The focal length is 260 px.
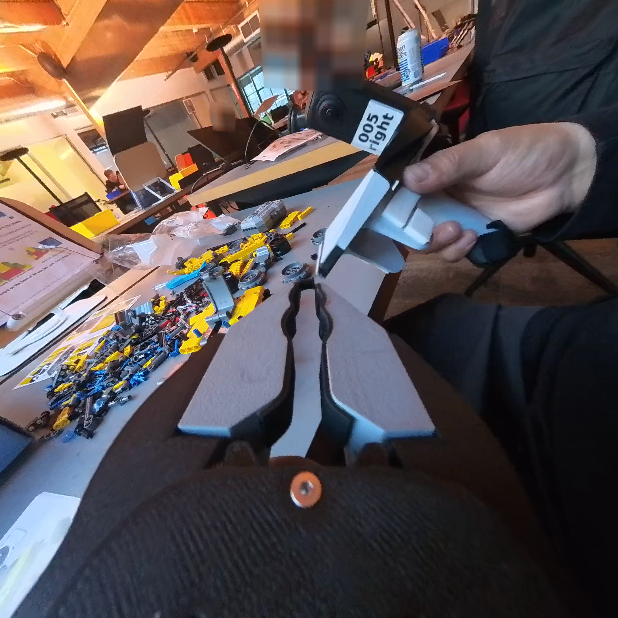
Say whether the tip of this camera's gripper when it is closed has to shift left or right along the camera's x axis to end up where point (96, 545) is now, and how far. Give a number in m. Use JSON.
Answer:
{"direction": "left", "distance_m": 0.038}

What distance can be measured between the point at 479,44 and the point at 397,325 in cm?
110.5

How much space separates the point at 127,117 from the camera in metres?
1.58

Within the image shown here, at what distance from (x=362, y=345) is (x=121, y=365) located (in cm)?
34.9

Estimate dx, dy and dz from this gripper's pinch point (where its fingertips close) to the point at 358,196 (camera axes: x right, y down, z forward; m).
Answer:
(0.029, -0.051, 0.000)

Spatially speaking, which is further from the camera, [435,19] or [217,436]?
[435,19]

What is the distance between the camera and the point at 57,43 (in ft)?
14.25

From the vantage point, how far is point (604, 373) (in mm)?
152

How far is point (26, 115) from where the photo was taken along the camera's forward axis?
491.5 centimetres

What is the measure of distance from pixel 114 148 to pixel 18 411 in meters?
1.88

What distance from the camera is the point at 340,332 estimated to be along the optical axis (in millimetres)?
96

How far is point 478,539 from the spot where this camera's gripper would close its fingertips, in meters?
0.12

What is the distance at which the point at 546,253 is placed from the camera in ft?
3.52

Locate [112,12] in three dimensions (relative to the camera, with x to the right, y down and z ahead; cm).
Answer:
(-286.9, -433.5, 378.5)

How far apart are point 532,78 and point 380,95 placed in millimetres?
750

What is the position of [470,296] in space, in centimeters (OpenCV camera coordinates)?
(63.1, -5.0, 101.1)

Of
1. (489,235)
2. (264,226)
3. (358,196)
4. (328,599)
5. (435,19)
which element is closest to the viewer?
(328,599)

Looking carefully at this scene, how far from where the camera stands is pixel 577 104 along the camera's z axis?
0.58 meters

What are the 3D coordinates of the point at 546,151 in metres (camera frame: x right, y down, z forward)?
(0.161, -0.107, 0.176)

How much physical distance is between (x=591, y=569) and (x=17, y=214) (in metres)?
0.89

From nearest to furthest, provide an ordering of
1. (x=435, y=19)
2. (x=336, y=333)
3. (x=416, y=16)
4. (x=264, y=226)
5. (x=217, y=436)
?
(x=217, y=436)
(x=336, y=333)
(x=264, y=226)
(x=435, y=19)
(x=416, y=16)

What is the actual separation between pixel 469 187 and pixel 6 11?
6753 millimetres

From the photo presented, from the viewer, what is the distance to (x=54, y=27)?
13.038 feet

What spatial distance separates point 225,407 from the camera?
2.72 inches

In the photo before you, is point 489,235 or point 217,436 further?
point 489,235

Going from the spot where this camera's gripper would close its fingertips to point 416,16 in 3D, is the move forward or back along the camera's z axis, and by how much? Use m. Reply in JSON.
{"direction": "forward", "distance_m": 3.931}

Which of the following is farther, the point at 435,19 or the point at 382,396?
the point at 435,19
